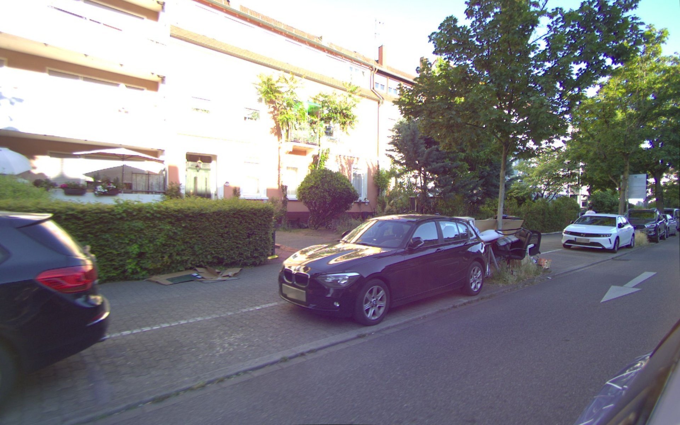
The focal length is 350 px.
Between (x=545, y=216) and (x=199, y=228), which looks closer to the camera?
(x=199, y=228)

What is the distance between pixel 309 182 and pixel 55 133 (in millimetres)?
8982

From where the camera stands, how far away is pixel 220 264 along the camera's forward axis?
8.51m

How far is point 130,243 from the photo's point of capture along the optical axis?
23.2ft

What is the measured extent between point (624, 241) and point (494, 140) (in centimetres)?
831

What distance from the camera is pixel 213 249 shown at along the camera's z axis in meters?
8.12

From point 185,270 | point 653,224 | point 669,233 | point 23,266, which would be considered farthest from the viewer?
point 669,233

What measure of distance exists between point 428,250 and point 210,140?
12.9 meters

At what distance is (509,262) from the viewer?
8.26 m

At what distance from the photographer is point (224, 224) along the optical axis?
8.26 metres

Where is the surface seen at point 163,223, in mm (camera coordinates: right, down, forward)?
(-3637, 302, 7434)

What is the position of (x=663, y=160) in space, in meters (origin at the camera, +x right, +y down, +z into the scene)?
(23.45, -3.30, 25.10)

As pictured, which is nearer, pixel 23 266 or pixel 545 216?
pixel 23 266

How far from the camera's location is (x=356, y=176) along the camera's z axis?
72.0 ft

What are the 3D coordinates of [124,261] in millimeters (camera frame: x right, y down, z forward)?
(-4228, 1025, 7037)

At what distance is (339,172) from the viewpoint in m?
16.6

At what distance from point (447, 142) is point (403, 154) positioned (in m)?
4.02

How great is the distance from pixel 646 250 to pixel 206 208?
16.3 m

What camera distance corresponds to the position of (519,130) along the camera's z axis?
26.3ft

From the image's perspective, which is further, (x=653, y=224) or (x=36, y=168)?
(x=653, y=224)

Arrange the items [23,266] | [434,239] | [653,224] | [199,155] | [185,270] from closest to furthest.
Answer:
[23,266] → [434,239] → [185,270] → [199,155] → [653,224]

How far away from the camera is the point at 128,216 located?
700cm

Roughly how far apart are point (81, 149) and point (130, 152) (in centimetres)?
249
